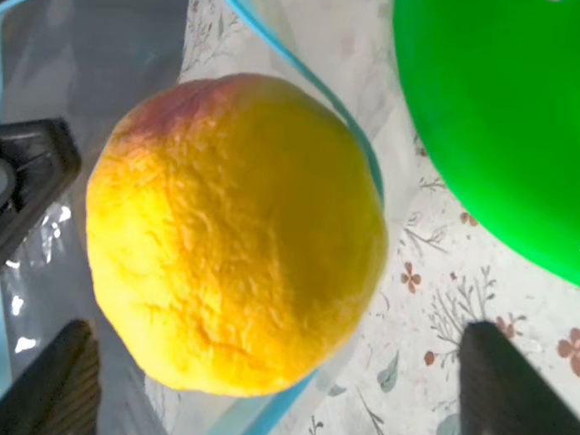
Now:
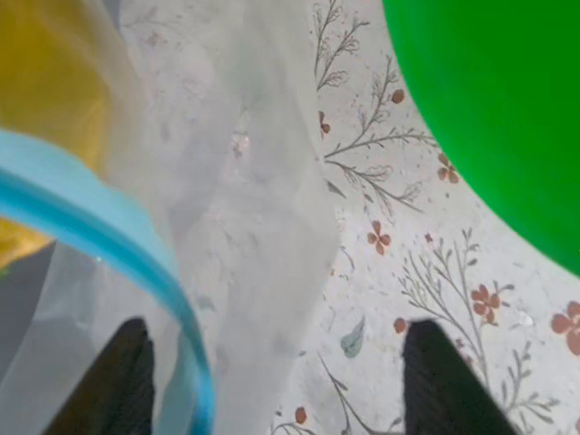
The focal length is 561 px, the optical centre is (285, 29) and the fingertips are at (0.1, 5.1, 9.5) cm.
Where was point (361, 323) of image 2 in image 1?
[396, 358]
